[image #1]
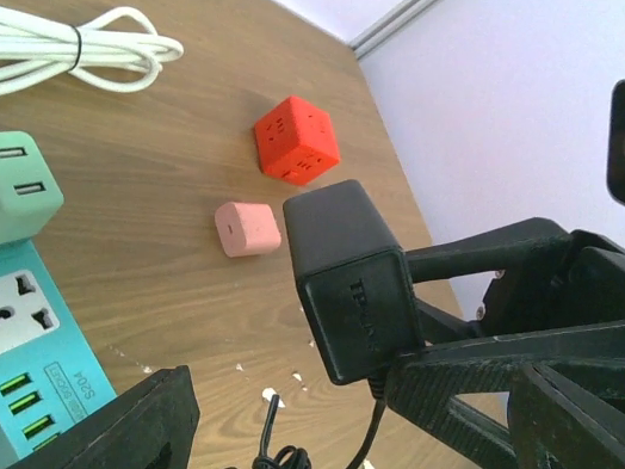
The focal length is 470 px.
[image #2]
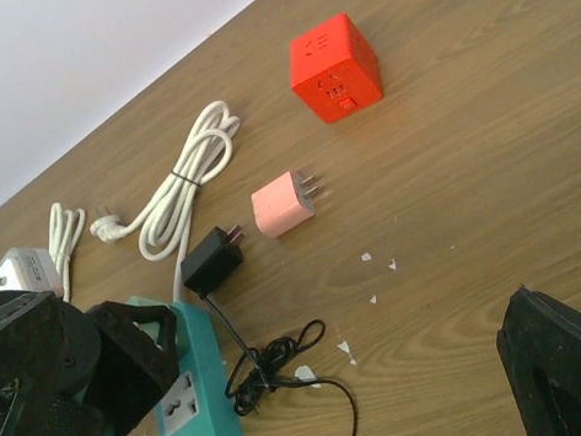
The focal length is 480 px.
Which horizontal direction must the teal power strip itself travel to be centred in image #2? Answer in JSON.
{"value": "right"}
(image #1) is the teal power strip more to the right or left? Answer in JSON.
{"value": "left"}
